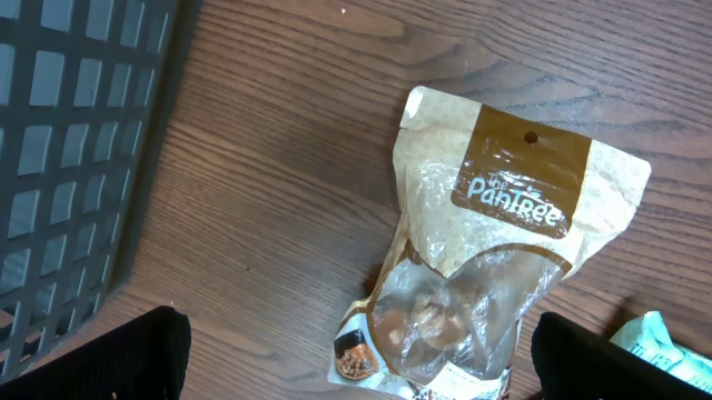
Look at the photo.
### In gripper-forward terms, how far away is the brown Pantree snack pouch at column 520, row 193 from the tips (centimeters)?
About 12.2 centimeters.

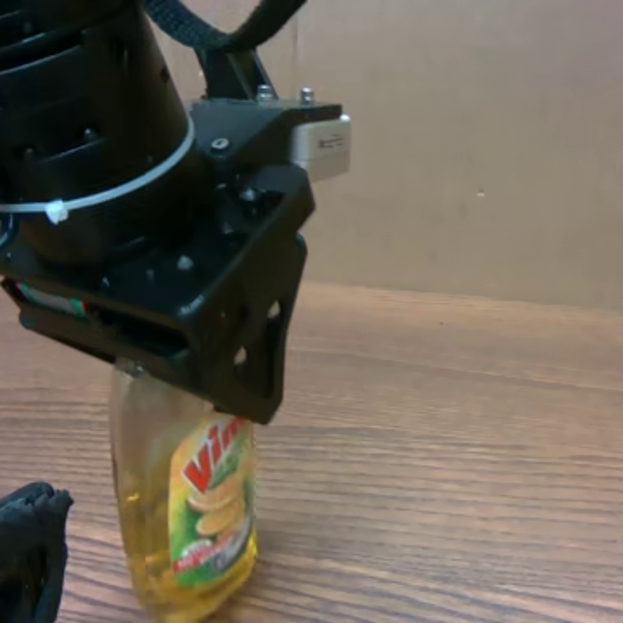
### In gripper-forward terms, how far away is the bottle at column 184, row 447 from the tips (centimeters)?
About 8.9 centimeters.

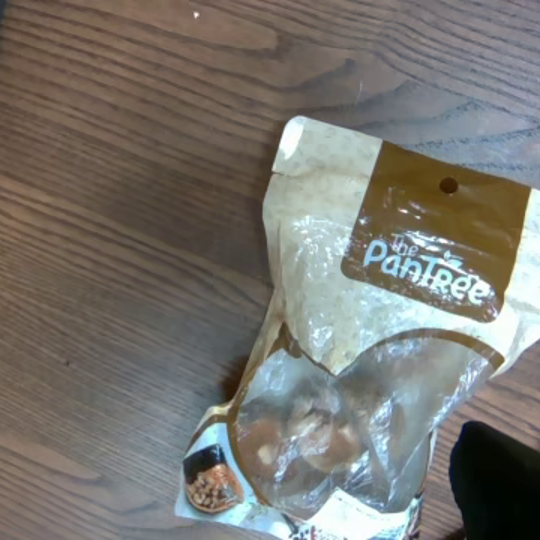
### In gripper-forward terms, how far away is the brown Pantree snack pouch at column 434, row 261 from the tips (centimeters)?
About 12.2 centimeters.

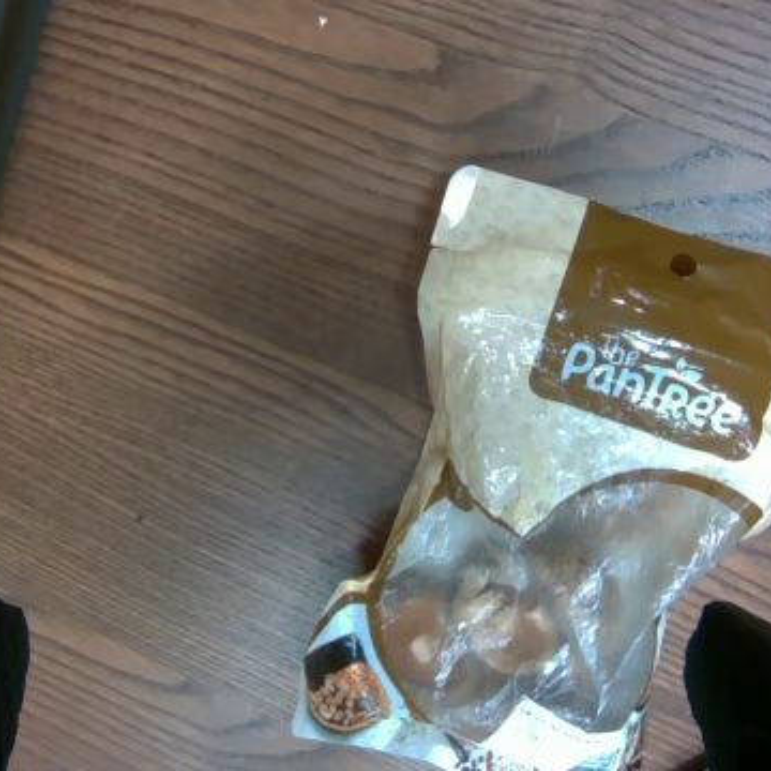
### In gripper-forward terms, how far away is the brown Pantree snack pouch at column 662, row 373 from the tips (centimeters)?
About 12.2 centimeters.

